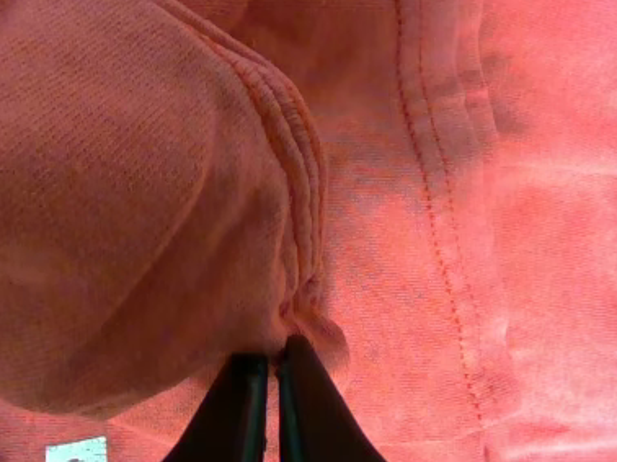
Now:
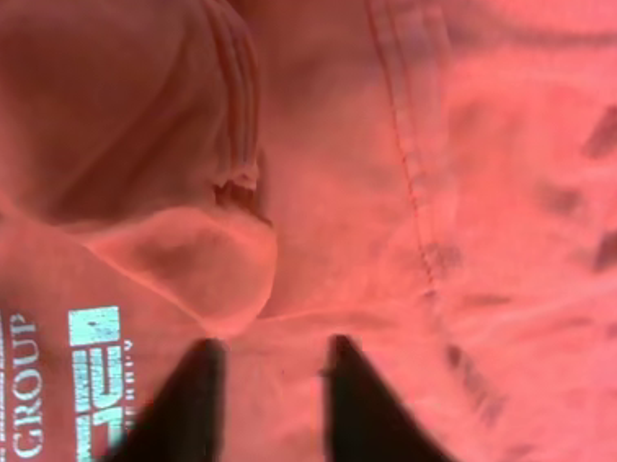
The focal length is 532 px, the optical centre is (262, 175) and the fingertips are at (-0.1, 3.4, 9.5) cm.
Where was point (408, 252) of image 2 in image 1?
[452, 382]
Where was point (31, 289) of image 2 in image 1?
[2, 423]
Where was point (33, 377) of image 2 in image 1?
out of view
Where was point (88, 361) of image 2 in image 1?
out of view
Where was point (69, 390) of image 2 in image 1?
out of view
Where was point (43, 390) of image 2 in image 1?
out of view
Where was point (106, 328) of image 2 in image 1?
out of view
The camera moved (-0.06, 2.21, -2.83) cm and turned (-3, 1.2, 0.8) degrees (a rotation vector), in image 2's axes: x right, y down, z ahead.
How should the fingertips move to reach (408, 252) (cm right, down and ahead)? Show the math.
Same point in image 1: (452, 382)
Lens distortion: small
Without the rotation = (452, 382) rotated by (3, -1.2, -0.8) degrees = (439, 347)
Parallax in y = 347 - 252 = 95 px
Pixels from centre = 347 - 175 = 172 px
Depth = (focal length * move down - pixels from centre * move ahead) / parallax = (532 * 2.21 - 172 * (-2.83)) / 95 = (1175.72 - (-486.76)) / 95 = 1662.48 / 95 = 17.5 cm
Right of the camera = (x - centre x) * depth / focal length = (408 - 262) * 17.5 / 532 = 4.8 cm
Down from the camera = (y - centre y) * depth / focal length = (252 - 175) * 17.5 / 532 = 2.5 cm
Offset = (right, down, depth) - fingertips = (4.8, 2.5, 17.5) - (-0.1, 3.4, 9.5) = (4.9, -0.9, 8.0) cm
Would closing now pinch that exact spot? no
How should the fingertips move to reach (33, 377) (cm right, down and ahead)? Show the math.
Same point in image 1: out of view, so can't triangulate
Depth by eye ≈ 14.5 cm
Right of the camera = (x - centre x) * depth / focal length = (33 - 262) * 14.5 / 532 = -6.2 cm
Down from the camera = (y - centre y) * depth / focal length = (377 - 175) * 14.5 / 532 = 5.5 cm
Offset = (right, down, depth) - fingertips = (-6.2, 5.5, 14.5) - (-0.1, 3.4, 9.5) = (-6.1, 2.1, 5.0) cm
Would closing now pinch that exact spot? no
